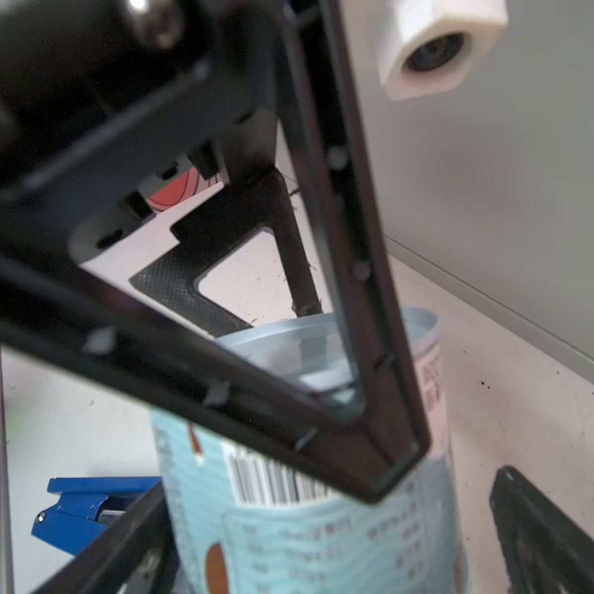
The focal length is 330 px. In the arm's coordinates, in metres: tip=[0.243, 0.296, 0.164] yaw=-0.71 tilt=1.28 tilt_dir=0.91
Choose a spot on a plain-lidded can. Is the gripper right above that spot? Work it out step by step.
Plain-lidded can: at (270, 533)
Spot straight below the gripper: (376, 583)
Offset right in the picture ≈ -0.006 m
Offset up in the picture ≈ -0.019 m (as if seen from straight overhead; perspective puts the point's pixel above the landing spot)
Picture right, in the arm's axes = (cos(yaw), sin(yaw)) = (cos(-0.71), sin(-0.71)) = (0.758, -0.652)
Picture up, in the arm's axes = (-sin(yaw), cos(yaw)) = (0.652, 0.758)
Move = offset right · picture right + offset up · picture up = -0.006 · (0.758, -0.652) + (-0.019) · (0.652, 0.758) = (-0.017, -0.010) m
Goal = tip + move = (0.243, 0.296) + (-0.017, -0.010) = (0.226, 0.286) m
Distance to move = √((-0.017)² + (-0.010)²) = 0.01972 m
Lined up (within 0.02 m)? 0.01972 < 0.02, so yes
